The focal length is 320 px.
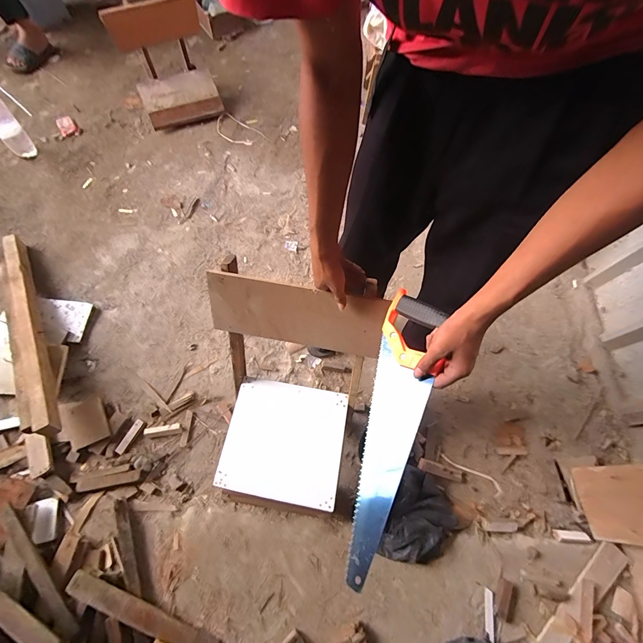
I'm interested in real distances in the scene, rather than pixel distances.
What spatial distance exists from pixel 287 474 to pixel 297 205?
1.051 meters

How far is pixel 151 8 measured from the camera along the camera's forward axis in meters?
1.265

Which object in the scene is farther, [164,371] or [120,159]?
[120,159]

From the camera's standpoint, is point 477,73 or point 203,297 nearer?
point 477,73

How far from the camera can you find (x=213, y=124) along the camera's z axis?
5.030 feet

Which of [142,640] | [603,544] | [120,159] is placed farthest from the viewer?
[120,159]

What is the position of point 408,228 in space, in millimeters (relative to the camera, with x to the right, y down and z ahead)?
(167, -180, 634)

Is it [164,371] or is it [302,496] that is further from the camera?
[164,371]

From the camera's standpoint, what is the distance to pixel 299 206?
4.513 ft

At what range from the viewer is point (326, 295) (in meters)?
0.650

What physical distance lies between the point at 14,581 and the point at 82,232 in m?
1.130

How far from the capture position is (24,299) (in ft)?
3.587

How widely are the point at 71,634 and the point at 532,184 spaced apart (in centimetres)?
126.3

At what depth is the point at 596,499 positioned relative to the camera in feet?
3.079

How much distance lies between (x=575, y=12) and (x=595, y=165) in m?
0.193

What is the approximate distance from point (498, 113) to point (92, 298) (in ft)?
4.329

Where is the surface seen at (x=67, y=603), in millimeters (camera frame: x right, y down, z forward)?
(-606, 669, 759)

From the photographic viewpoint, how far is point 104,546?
0.842 meters

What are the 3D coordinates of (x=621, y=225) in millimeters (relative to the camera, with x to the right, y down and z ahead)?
(306, -99, 341)

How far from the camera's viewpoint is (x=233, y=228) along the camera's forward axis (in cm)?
134.1

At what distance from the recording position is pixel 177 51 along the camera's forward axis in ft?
5.757

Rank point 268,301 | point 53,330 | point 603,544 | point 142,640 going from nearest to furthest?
point 268,301, point 142,640, point 603,544, point 53,330

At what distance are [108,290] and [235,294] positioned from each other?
2.654 feet
